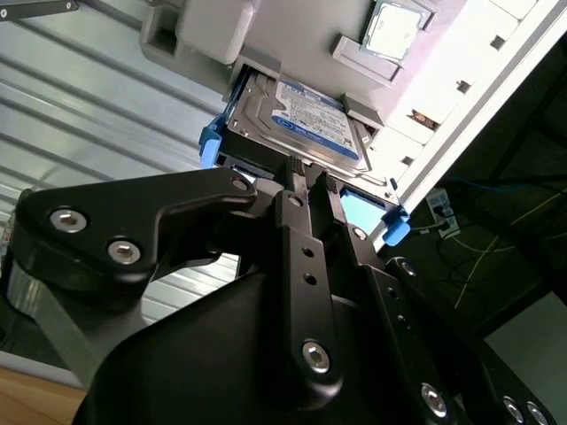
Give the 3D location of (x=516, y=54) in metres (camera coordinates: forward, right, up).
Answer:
(0.288, 0.195, 0.130)

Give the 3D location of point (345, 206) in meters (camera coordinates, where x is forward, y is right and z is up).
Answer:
(0.187, 0.033, 0.002)

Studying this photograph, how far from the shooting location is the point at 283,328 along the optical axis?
68 mm

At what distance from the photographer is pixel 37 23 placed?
0.938ft

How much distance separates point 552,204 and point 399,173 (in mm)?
1279

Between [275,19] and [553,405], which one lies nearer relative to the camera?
[275,19]

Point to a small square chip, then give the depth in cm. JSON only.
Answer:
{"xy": [394, 27], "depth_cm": 26.2}

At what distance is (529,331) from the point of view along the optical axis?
153.1 cm

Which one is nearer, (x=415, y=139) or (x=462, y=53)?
(x=462, y=53)

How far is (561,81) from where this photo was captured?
1016 mm

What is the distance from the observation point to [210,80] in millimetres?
302

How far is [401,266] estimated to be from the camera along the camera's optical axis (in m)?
0.119

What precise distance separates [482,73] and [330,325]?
310 mm

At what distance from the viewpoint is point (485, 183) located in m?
1.148

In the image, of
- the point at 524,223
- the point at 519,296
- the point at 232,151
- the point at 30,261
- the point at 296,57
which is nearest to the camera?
the point at 30,261

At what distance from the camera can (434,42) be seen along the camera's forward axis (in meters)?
0.278

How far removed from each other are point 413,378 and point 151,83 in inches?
12.45

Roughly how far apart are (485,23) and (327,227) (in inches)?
10.21

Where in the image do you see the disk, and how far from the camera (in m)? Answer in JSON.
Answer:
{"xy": [301, 119], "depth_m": 0.221}
